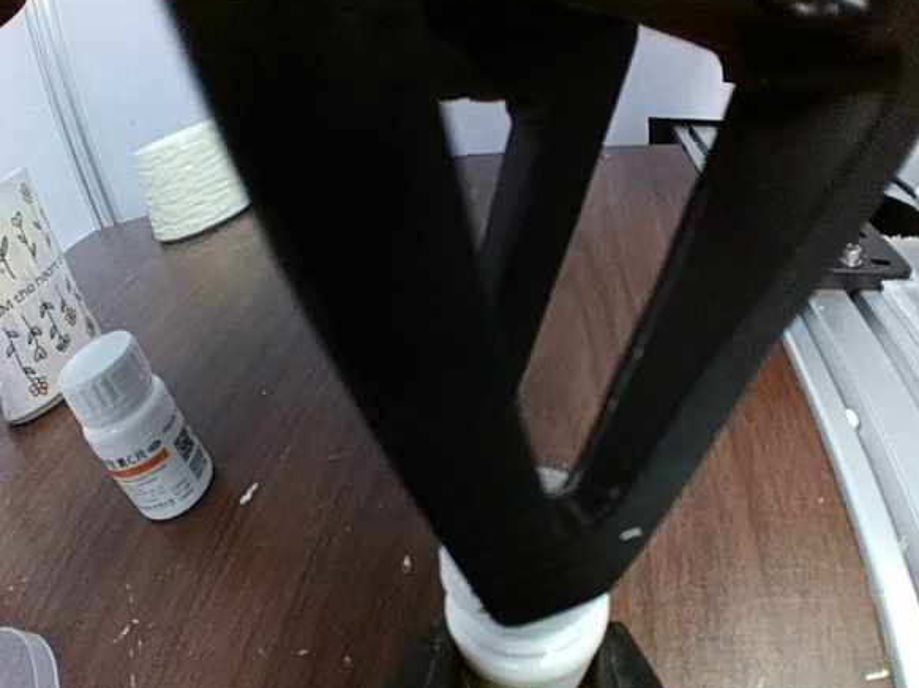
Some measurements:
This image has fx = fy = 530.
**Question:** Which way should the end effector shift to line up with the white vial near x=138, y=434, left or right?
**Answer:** Left

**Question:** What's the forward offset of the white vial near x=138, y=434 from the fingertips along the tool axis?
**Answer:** 47mm

